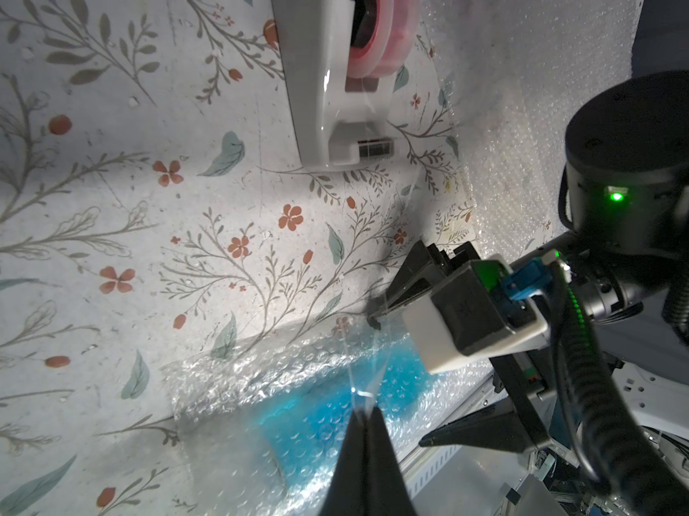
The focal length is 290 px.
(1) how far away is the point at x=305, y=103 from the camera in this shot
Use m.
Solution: 0.16m
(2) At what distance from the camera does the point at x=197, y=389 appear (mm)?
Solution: 185mm
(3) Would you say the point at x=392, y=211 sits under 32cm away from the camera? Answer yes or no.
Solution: yes
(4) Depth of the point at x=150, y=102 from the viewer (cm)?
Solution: 14cm
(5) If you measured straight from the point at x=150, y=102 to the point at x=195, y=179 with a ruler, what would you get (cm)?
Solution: 3cm
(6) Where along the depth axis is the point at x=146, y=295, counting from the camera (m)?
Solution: 0.16m
